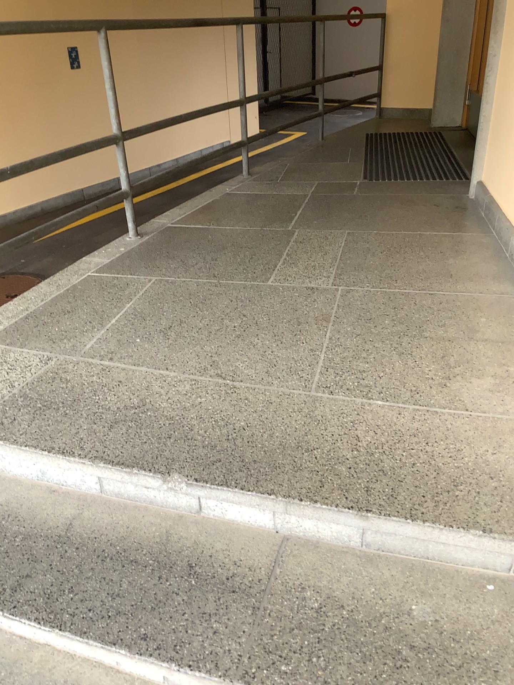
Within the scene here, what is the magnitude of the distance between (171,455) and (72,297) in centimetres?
108

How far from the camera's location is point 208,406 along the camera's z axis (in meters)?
1.51

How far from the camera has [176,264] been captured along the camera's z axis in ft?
8.03

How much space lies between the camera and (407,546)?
48.0 inches

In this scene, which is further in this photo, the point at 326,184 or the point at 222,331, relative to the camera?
the point at 326,184

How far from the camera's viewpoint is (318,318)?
194 centimetres

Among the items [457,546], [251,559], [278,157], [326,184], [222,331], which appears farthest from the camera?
[278,157]

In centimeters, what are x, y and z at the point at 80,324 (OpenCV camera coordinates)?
(-62, -4, 199)

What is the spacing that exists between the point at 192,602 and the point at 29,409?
719 mm

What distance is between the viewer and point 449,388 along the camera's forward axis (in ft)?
5.05

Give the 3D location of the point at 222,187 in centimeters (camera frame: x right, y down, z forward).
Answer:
(-21, -91, 351)

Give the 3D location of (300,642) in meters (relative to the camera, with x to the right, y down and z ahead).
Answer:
(0.08, 0.58, 1.08)

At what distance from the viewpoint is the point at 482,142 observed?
299 cm

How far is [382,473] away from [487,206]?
82.5 inches

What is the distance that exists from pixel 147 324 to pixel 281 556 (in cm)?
99

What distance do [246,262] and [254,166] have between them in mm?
1749

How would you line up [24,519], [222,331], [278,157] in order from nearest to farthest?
1. [24,519]
2. [222,331]
3. [278,157]

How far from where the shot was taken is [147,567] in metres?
1.24

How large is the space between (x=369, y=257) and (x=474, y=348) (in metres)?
0.83

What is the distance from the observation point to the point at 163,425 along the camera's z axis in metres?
1.45

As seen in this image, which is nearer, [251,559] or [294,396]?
[251,559]

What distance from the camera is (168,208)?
3.15 m

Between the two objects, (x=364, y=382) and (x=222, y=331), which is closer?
(x=364, y=382)
